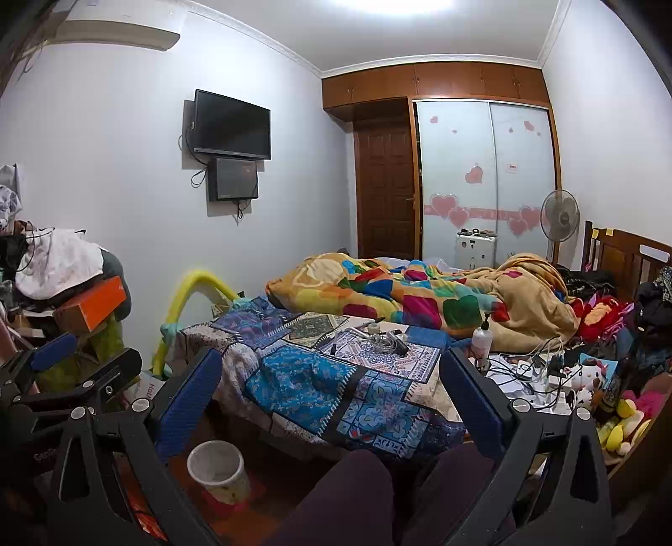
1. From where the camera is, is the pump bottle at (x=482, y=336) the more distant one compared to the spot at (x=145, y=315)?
no
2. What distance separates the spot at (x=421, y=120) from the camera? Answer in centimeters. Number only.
213.7
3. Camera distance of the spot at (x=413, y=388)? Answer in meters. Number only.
0.534
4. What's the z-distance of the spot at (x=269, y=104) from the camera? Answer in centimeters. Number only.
180.3
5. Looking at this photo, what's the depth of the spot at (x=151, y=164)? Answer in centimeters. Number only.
107.1
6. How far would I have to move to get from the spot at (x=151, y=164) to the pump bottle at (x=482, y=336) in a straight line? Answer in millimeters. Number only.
1697
